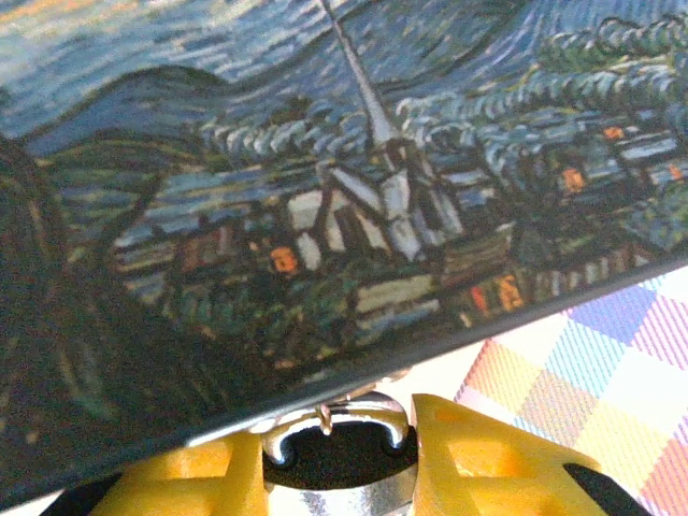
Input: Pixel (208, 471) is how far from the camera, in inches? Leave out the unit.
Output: 2.5
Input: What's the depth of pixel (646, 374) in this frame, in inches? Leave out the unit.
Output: 23.1
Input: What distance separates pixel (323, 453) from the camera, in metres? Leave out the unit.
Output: 0.067
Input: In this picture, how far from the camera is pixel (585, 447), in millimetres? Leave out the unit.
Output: 606
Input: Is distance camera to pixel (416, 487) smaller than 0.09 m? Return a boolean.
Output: true
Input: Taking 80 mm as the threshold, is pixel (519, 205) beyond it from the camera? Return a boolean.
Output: false
